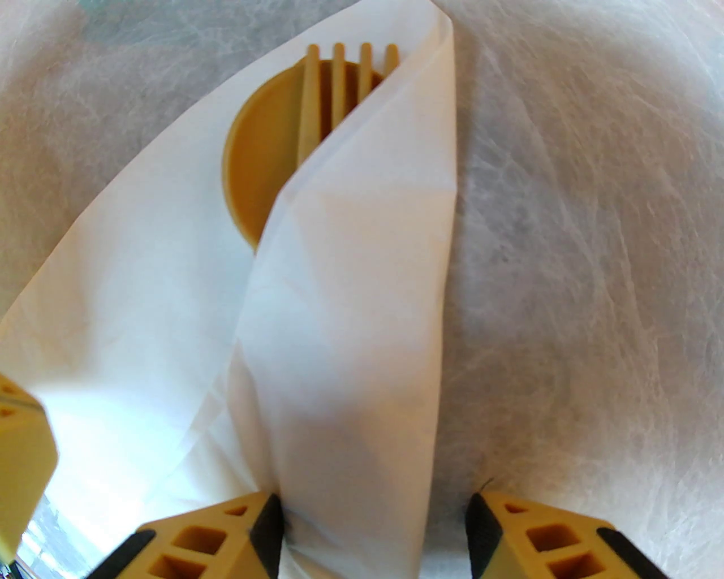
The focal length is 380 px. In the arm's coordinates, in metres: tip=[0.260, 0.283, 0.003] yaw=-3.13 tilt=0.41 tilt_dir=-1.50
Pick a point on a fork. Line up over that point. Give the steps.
Fork: pixel (348, 73)
Where the gripper would land: (375, 499)
Gap right in the image ≈ -0.005 m
Gap up in the image ≈ 0.105 m
Image right, in the arm's axes = (cos(yaw), sin(yaw)) = (cos(-3.13), sin(-3.13)) = (-1.000, -0.012)
Image up, in the arm's axes = (-sin(yaw), cos(yaw)) = (0.012, -1.000)
Move = gap right * image right + gap up * image up = -0.005 * (-1.000, -0.012) + 0.105 * (0.012, -1.000) = (0.006, -0.105) m
Target = tip + move = (0.260, 0.283) + (0.006, -0.105) = (0.266, 0.178) m
Distance to move = sqrt(0.006^2 + (-0.105)^2) = 0.105 m
Lined up already (within 0.02 m)? 0.105 >= 0.02, so no
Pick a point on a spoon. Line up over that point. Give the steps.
Spoon: pixel (254, 165)
Where the gripper would land: (375, 499)
Gap right in the image ≈ -0.025 m
Gap up in the image ≈ 0.081 m
Image right, in the arm's axes = (cos(yaw), sin(yaw)) = (cos(-3.13), sin(-3.13)) = (-1.000, -0.012)
Image up, in the arm's axes = (-sin(yaw), cos(yaw)) = (0.012, -1.000)
Move = gap right * image right + gap up * image up = -0.025 * (-1.000, -0.012) + 0.081 * (0.012, -1.000) = (0.026, -0.081) m
Target = tip + move = (0.260, 0.283) + (0.026, -0.081) = (0.286, 0.202) m
Distance to move = sqrt(0.026^2 + (-0.081)^2) = 0.085 m
Lined up already (within 0.02 m)? 0.085 >= 0.02, so no
